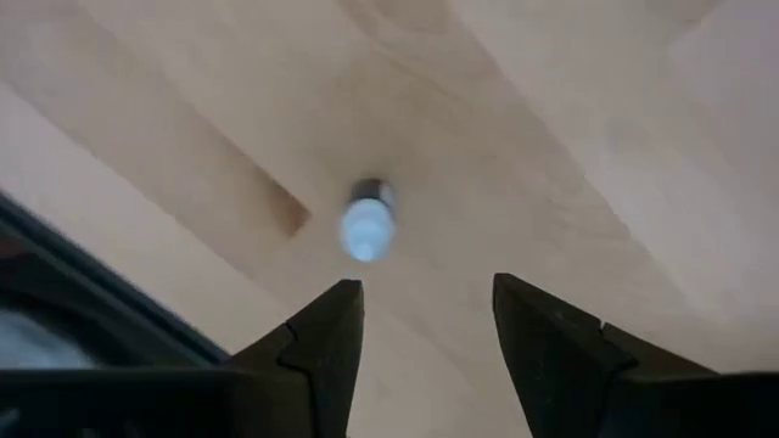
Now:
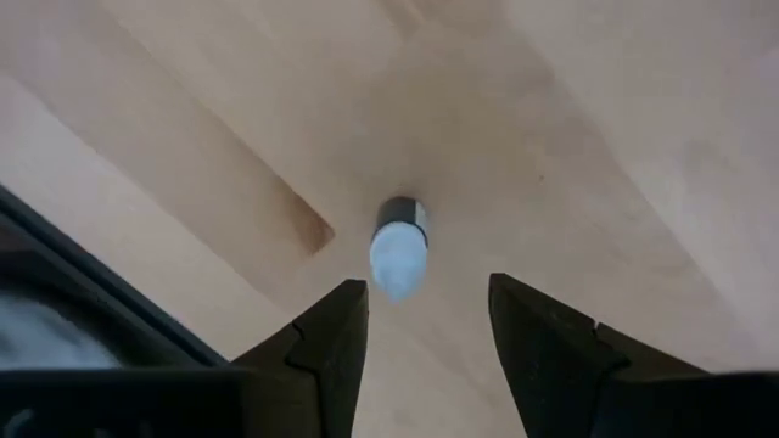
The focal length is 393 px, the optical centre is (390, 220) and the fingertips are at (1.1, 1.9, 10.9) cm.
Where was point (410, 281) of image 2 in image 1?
[379, 252]
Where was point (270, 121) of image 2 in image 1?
[249, 115]
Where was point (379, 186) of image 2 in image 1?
[349, 170]
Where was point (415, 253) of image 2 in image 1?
[383, 227]
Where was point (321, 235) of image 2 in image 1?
[298, 216]
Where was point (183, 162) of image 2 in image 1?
[168, 157]
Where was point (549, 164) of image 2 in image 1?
[499, 147]
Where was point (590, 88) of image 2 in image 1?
[529, 77]
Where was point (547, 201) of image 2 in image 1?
[499, 180]
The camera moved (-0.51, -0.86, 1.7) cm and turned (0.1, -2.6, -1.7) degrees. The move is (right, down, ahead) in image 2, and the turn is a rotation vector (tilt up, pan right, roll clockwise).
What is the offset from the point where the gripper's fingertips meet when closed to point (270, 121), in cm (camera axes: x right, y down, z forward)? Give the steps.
In image 1: (249, 115)
Lens distortion: small
With the camera's turn undone = (249, 115) rotated by (-0.1, 2.6, 1.7) degrees = (272, 113)
Disparity in y = 113 - 121 = -8 px, too small to triangulate
Depth ~ 15.3 cm
Right of the camera = (x - centre x) * depth / focal length = (270 - 390) * 15.3 / 393 = -4.7 cm
Down from the camera = (y - centre y) * depth / focal length = (121 - 220) * 15.3 / 393 = -3.9 cm
Offset = (right, down, depth) - fingertips = (-4.7, -3.9, 15.3) - (1.1, 1.9, 10.9) = (-5.8, -5.8, 4.4) cm
Would closing now pinch that exact spot? no
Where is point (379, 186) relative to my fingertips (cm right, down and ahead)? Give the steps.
In image 1: (349, 170)
Lens distortion: small
With the camera's turn undone = (349, 170) rotated by (-0.1, 2.6, 1.7) degrees = (368, 170)
Disparity in y = 170 - 186 = -16 px
Pixels from centre = 170 - 220 = -50 px
Depth = (focal length * move down - pixels from centre * move ahead) / disparity = (393 * (-0.86) - (-50) * 1.7) / (-16) = (-337.98 - (-85)) / (-16) = -252.98 / (-16) = 15.8 cm
Right of the camera = (x - centre x) * depth / focal length = (379 - 390) * 15.8 / 393 = -0.4 cm
Down from the camera = (y - centre y) * depth / focal length = (186 - 220) * 15.8 / 393 = -1.4 cm
Offset = (right, down, depth) - fingertips = (-0.4, -1.4, 15.8) - (1.1, 1.9, 10.9) = (-1.5, -3.3, 4.9) cm
Would closing now pinch that exact spot? no
